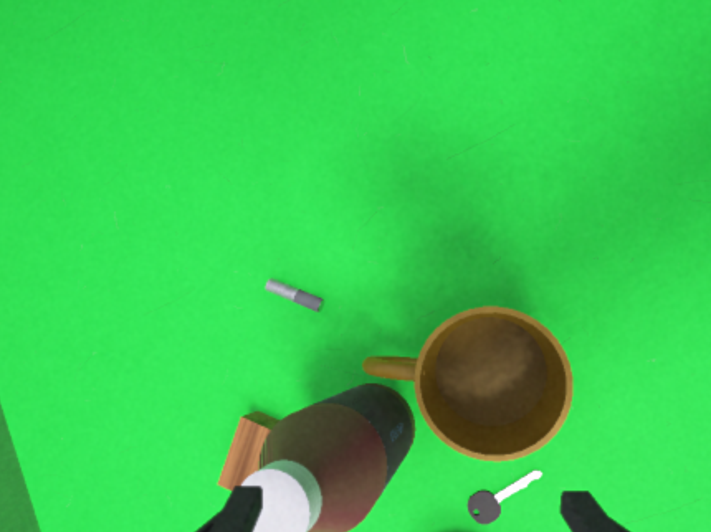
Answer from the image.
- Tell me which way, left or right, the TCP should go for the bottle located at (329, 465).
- Left.
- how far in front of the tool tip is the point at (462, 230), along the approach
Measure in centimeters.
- It's 20.4 centimeters.
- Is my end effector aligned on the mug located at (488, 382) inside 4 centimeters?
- No.
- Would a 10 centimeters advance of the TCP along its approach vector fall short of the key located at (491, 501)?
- Yes.
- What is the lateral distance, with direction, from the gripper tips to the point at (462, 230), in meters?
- About 0.047 meters right, I think.
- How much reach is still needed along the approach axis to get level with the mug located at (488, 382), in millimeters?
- The mug located at (488, 382) is 173 millimeters ahead.
